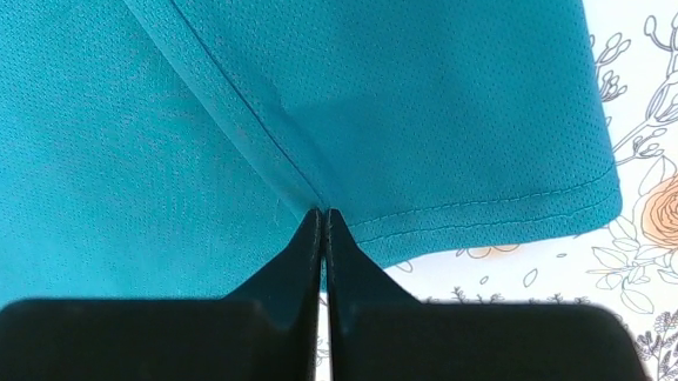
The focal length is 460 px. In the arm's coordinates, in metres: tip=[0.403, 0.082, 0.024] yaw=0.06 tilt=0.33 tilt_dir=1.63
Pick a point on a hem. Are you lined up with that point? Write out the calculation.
Hem: pixel (504, 214)
Spot straight below the gripper: (323, 199)
Gap right in the picture ~ 0.060 m
Gap up in the picture ~ -0.002 m
Picture right, in the arm's axes = (cos(yaw), sin(yaw)) = (cos(0.06), sin(0.06)) = (0.998, 0.060)
Picture up, in the arm's axes = (-sin(yaw), cos(yaw)) = (-0.060, 0.998)
Move = gap right * picture right + gap up * picture up = 0.060 * (0.998, 0.060) + (-0.002) * (-0.060, 0.998) = (0.060, 0.002) m
New position = tip + move = (0.403, 0.082) + (0.060, 0.002) = (0.463, 0.084) m
Distance to move = sqrt(0.060**2 + 0.002**2) = 0.060 m
Lined up (within 0.02 m)? 0.060 >= 0.02, so no
